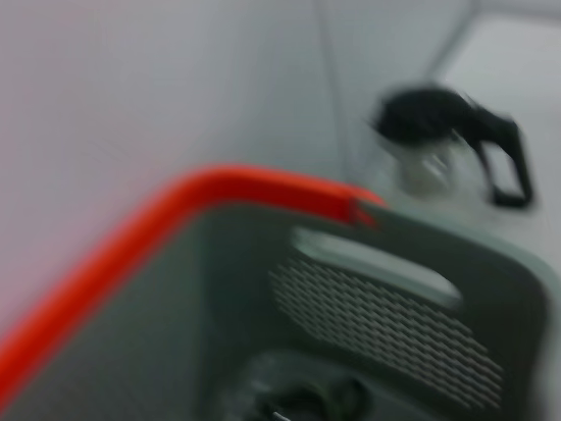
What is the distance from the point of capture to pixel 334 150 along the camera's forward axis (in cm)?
61.0

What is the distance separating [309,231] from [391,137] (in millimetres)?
166

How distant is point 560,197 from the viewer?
60.2 centimetres

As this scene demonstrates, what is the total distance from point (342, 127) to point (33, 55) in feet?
1.100

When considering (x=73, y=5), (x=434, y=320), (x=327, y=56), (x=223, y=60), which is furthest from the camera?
(x=327, y=56)

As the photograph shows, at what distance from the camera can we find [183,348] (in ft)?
1.503

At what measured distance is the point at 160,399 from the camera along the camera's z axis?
454 mm

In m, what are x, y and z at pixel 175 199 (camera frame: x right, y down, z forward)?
(-0.069, -0.007, 0.411)

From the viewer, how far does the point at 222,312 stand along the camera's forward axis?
47.9 cm

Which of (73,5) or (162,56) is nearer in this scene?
(73,5)

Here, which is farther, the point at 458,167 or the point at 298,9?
the point at 458,167

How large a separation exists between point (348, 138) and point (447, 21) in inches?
9.37

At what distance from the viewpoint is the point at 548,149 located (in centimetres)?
65.1

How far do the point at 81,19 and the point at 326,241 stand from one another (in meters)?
0.209

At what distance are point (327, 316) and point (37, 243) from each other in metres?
0.213

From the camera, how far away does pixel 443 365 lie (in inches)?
16.72

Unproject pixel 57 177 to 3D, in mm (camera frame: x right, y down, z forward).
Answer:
(-131, -19, 368)

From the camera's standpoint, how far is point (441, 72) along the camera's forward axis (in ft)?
2.566

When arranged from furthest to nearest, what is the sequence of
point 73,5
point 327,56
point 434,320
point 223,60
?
1. point 327,56
2. point 223,60
3. point 434,320
4. point 73,5

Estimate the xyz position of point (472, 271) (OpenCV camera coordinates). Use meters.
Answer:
(0.108, 0.034, 0.350)

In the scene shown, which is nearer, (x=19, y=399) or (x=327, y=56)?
(x=19, y=399)

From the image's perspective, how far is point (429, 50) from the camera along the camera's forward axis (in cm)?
73.6

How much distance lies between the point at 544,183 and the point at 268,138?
11.32 inches
